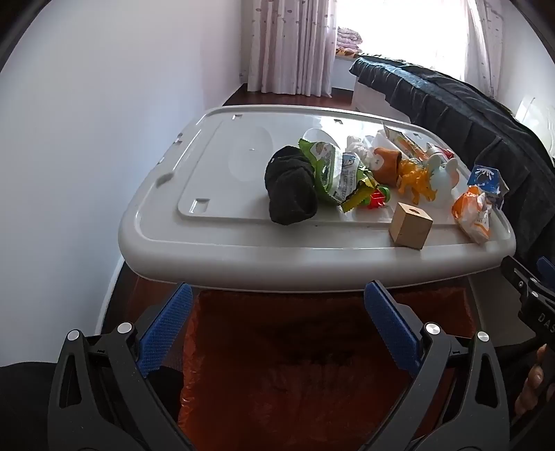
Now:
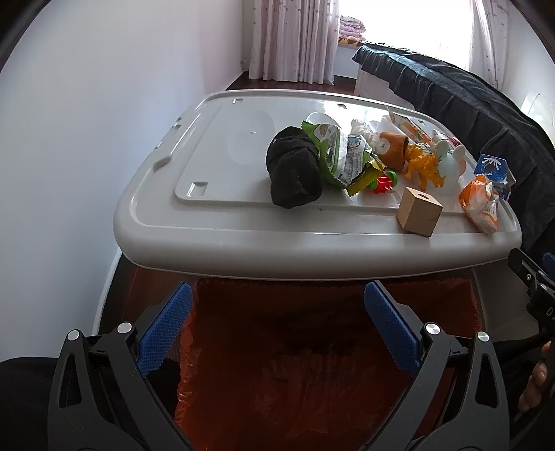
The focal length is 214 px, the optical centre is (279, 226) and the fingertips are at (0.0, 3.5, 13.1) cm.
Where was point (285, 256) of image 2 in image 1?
[284, 269]
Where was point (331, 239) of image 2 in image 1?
[327, 253]
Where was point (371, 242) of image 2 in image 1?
[365, 255]
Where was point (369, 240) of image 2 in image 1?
[363, 254]
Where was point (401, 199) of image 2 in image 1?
[393, 214]
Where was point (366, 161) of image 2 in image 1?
[359, 179]
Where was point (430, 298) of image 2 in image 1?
[425, 307]
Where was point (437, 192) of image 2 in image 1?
[429, 205]
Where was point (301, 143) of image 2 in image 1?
[298, 163]
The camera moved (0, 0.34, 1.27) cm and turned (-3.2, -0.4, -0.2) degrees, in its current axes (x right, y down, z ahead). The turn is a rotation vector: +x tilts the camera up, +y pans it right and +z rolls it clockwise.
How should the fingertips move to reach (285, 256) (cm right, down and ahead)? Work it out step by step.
Same point in image 1: (284, 269)
Lens distortion: small
With the camera's turn undone = (284, 269) rotated by (3.2, 0.4, 0.2) degrees = (285, 257)
Shift in y = 257 - 256 = 1 px, too small to triangulate
Estimated depth ≈ 16.9 cm
Right of the camera = (x - centre x) · depth / focal length = (285 - 279) · 16.9 / 214 = 0.5 cm
Down from the camera = (y - centre y) · depth / focal length = (256 - 226) · 16.9 / 214 = 2.4 cm
From the fingertips = (right, down, depth) - fingertips = (0.5, 2.4, 16.9) - (0.0, 3.5, 13.1) = (0.5, -1.1, 3.8) cm
If I closed now, would that point be between the fingertips? no
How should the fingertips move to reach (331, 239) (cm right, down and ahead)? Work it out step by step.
Same point in image 1: (327, 253)
Lens distortion: small
With the camera's turn undone = (327, 253) rotated by (3.2, 0.4, 0.2) degrees = (328, 241)
Shift in x = 328 - 331 = -3 px, too small to triangulate
Estimated depth ≈ 17.8 cm
Right of the camera ≈ 4.5 cm
Down from the camera ≈ 1.1 cm
From the fingertips = (right, down, depth) - fingertips = (4.5, 1.1, 17.8) - (0.0, 3.5, 13.1) = (4.5, -2.4, 4.7) cm
If I closed now, would that point be between the fingertips? no
